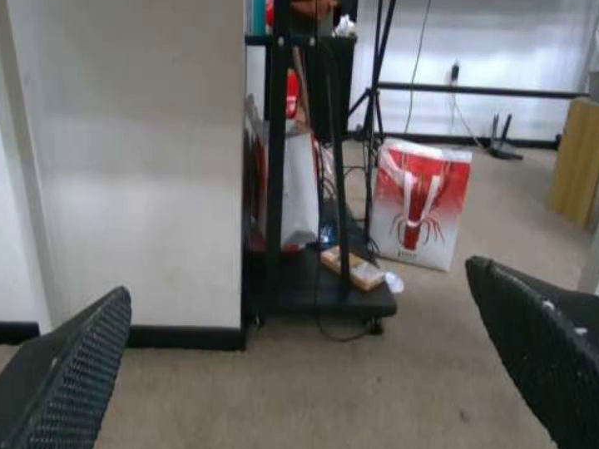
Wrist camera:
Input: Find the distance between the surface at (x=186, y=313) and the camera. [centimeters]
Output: 97.1
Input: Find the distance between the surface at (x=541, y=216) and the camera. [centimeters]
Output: 202.3
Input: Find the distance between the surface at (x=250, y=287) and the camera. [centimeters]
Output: 110.2
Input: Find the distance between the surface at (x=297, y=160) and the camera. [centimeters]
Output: 113.8
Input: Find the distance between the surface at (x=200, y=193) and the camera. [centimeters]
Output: 89.1
